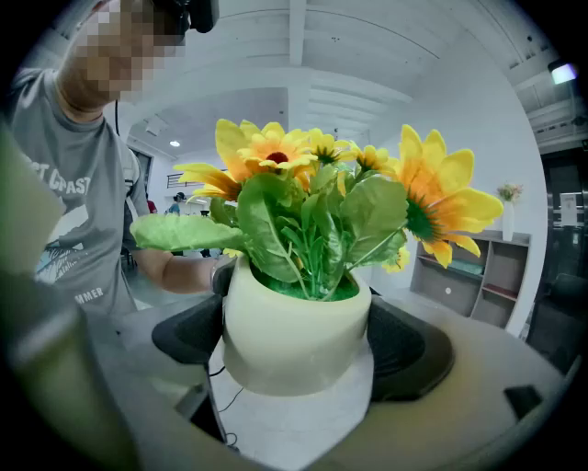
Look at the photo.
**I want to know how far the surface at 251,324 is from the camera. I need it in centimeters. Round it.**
6 centimetres

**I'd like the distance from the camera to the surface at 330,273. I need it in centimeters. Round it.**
7 centimetres

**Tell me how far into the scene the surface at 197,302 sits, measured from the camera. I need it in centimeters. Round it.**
6 centimetres

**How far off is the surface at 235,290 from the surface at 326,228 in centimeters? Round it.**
6 centimetres

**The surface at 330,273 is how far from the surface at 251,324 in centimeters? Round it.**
5 centimetres

